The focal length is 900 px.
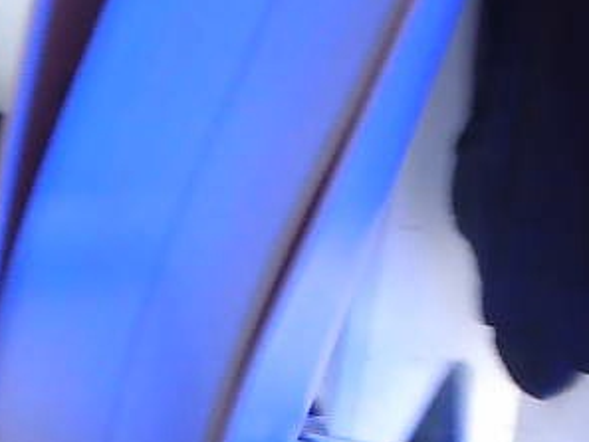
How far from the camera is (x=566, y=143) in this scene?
290 mm

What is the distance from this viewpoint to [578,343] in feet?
1.057

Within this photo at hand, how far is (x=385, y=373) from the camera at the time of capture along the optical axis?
0.713 meters

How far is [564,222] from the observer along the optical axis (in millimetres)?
299

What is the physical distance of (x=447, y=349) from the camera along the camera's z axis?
2.333 feet

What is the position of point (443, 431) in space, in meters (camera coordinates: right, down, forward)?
(0.070, 0.100, 0.435)

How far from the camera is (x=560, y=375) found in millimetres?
339

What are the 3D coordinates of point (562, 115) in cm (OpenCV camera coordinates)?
(8.1, -3.2, 28.9)

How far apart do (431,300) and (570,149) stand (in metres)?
0.428

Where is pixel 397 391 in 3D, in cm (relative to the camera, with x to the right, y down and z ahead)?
(8.0, 13.4, 71.3)

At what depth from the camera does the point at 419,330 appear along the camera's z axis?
71.1 centimetres

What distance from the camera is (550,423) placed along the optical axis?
668 millimetres

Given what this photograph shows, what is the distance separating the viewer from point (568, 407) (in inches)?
25.23
